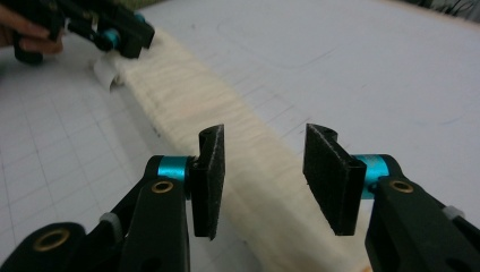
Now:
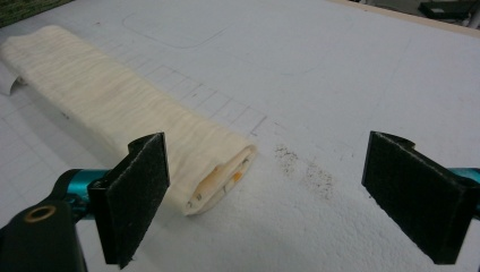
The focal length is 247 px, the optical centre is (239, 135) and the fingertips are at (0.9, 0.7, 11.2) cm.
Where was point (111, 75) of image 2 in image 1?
[212, 93]
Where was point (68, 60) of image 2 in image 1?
[167, 64]
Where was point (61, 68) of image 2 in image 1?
[159, 71]
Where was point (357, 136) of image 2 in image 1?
out of view
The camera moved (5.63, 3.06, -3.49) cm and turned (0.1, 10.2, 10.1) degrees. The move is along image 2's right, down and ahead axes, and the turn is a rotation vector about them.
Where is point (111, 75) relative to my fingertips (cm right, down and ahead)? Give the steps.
In image 1: (212, 93)
Lens distortion: small
Without the rotation = (212, 93) rotated by (-0.1, -10.2, -10.1) degrees = (159, 101)
Parallax in x = 159 - 111 = 48 px
Pixels from centre = 159 - 239 = -80 px
Depth = (focal length * move right - pixels from centre * move ahead) / parallax = (247 * 5.63 - (-80) * (-3.49)) / 48 = (1390.61 - 279.2) / 48 = 1111.41 / 48 = 23.2 cm
Right of the camera: about -12.2 cm
Down from the camera: about -5.7 cm
Offset = (right, down, depth) - fingertips = (-12.2, -5.7, 23.2) - (0.9, 0.7, 11.2) = (-13.1, -6.4, 12.0) cm
Between the fingers? no
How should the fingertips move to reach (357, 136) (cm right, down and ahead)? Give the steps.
In image 1: out of view, so can't triangulate
Depth by eye: about 20.0 cm
Right of the camera = (x - centre x) * depth / focal length = (357 - 239) * 20.0 / 247 = 9.6 cm
Down from the camera = (y - centre y) * depth / focal length = (136 - 135) * 20.0 / 247 = 0.1 cm
Offset = (right, down, depth) - fingertips = (9.6, 0.1, 20.0) - (0.9, 0.7, 11.2) = (8.7, -0.6, 8.8) cm
Between the fingers? no
